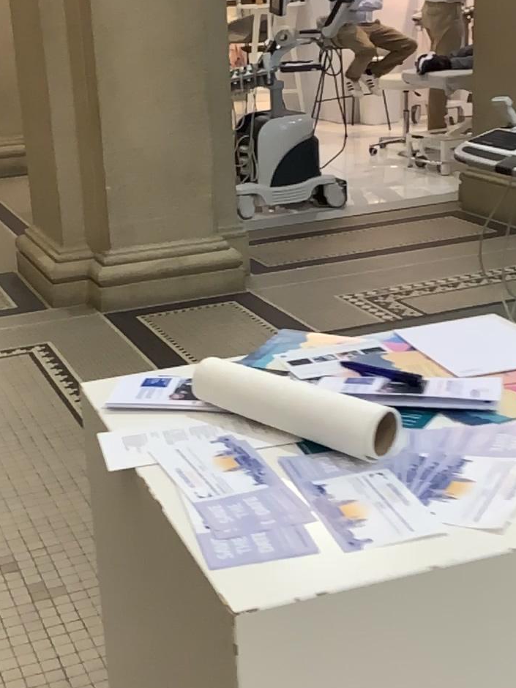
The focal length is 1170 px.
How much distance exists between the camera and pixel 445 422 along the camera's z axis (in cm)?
128

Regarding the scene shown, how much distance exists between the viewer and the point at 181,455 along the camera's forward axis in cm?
125

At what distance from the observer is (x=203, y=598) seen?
98cm

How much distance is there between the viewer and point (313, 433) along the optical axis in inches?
48.3

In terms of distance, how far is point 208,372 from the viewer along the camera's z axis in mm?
1343

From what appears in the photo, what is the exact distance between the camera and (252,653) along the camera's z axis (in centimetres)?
95

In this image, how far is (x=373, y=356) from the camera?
145 cm

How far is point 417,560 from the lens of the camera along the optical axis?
1.00 meters
